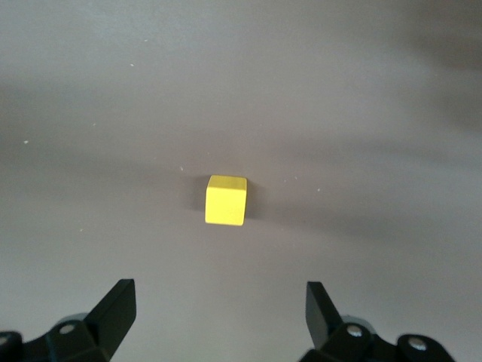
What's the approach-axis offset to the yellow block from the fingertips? 20.2 centimetres.
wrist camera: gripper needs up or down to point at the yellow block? Up.
